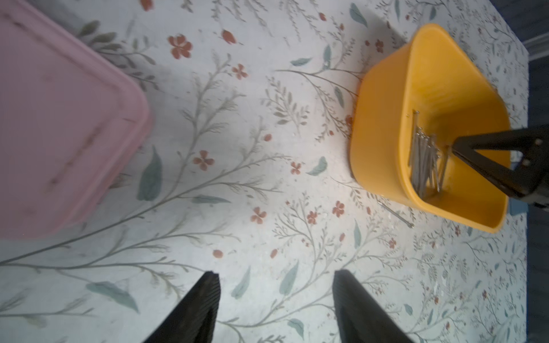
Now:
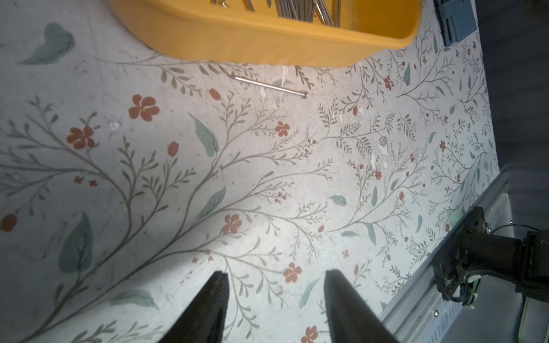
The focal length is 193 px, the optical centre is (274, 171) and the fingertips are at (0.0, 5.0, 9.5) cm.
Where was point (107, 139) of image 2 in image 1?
[320, 221]
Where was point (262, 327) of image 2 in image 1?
out of view
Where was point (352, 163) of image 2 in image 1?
[423, 284]
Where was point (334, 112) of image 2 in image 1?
[422, 241]
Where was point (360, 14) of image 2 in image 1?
[455, 184]
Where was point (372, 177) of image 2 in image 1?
[432, 301]
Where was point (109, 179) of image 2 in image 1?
[313, 245]
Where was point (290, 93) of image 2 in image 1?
[402, 220]
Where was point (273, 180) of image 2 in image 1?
[378, 277]
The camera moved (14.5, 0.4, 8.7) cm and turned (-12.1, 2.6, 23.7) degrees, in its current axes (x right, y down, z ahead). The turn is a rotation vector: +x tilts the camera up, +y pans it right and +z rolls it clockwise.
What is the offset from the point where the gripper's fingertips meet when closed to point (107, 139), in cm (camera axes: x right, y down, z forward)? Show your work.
In image 1: (320, 221)
Lens distortion: small
Without the rotation = (320, 221) rotated by (12.1, -2.6, -23.7) degrees = (318, 160)
Shift in x = 318 - 107 = 211 px
Pixels from centre = 318 - 274 = 44 px
Depth = (focal length * move right - pixels from centre * move ahead) / shift = (193 * 14.5 - 44 * 8.7) / 211 = (2798.5 - 382.8) / 211 = 2415.7 / 211 = 11.4 cm
Right of the camera = (x - centre x) * depth / focal length = (107 - 274) * 11.4 / 193 = -9.9 cm
Down from the camera = (y - centre y) * depth / focal length = (139 - 171) * 11.4 / 193 = -1.9 cm
Offset = (right, down, depth) - fingertips = (-9.9, -1.9, 11.4) - (0.0, 5.0, 9.5) = (-9.9, -6.9, 1.9) cm
Between the fingers? no
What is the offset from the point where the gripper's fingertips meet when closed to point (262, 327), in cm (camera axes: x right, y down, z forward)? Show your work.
In image 1: out of view, so can't triangulate
Depth ~ 15.9 cm
Right of the camera ~ -0.9 cm
Down from the camera ~ 12.1 cm
Offset = (right, down, depth) - fingertips = (-0.9, 12.1, 15.9) - (0.0, 5.0, 9.5) = (-0.9, 7.1, 6.4) cm
Between the fingers? no
